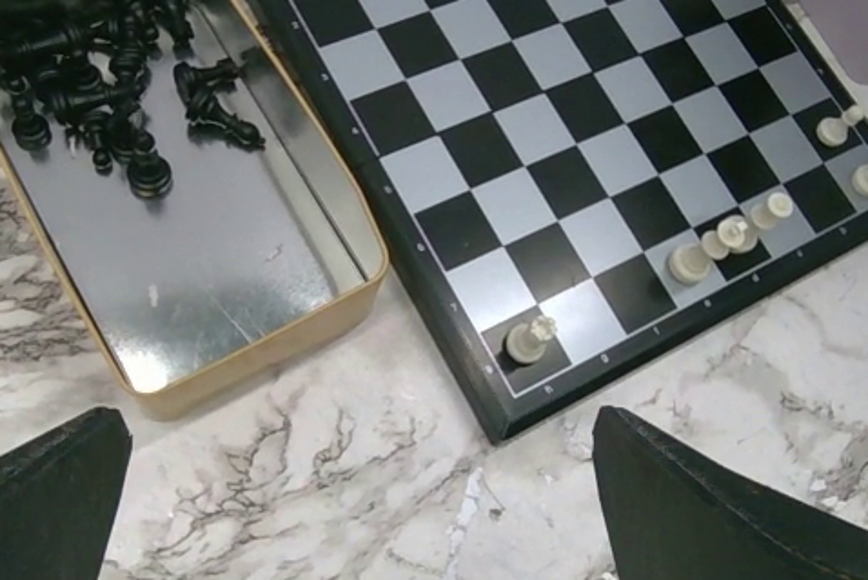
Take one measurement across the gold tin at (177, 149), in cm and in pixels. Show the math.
Physical size ≈ 13.1 cm
Opposite edges: (32, 223), (296, 90)
Size in pixels = √((296 − 32)² + (223 − 90)²) = 296 px
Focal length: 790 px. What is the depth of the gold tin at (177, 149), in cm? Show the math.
Distance = focal length × physical size / size in pixels = 790 × 13.1 / 296 = 35.0 cm
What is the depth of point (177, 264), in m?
0.35
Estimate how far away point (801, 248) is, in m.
0.40
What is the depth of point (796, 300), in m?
0.41
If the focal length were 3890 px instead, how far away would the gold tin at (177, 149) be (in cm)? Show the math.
Distance = focal length × physical size / size in pixels = 3890 × 13.1 / 296 = 172.2 cm
